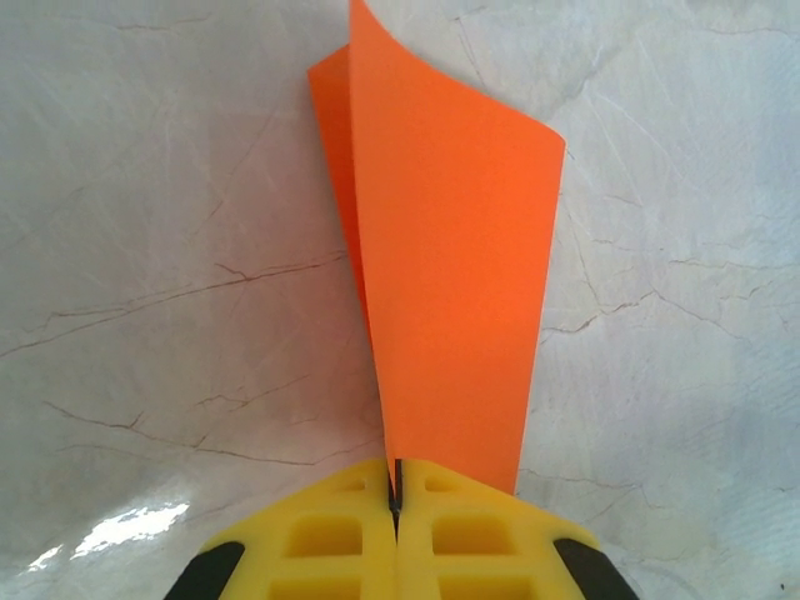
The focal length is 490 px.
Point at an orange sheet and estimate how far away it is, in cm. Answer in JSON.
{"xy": [448, 175], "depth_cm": 13.3}
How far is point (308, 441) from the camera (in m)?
0.125
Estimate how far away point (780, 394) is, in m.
0.291
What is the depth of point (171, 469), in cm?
10.8
